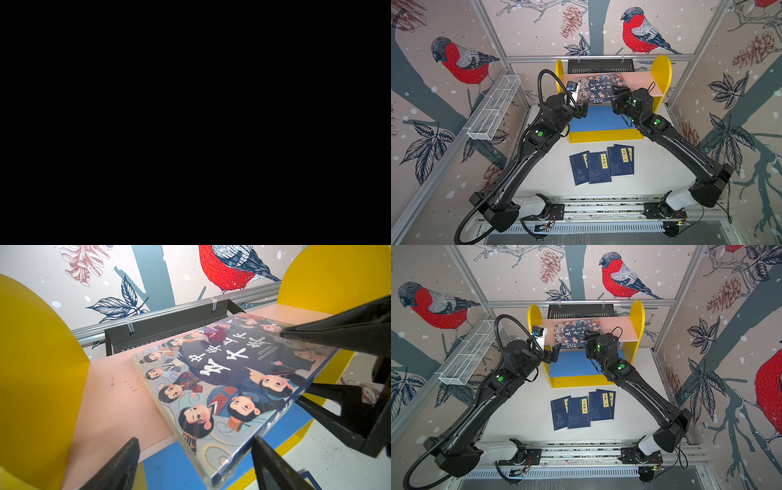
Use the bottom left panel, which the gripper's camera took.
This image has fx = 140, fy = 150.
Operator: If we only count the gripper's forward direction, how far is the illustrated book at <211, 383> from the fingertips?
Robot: The illustrated book at <211, 383> is 0.052 meters ahead.
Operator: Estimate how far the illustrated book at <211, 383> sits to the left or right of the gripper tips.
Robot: 0.018 meters right, approximately.
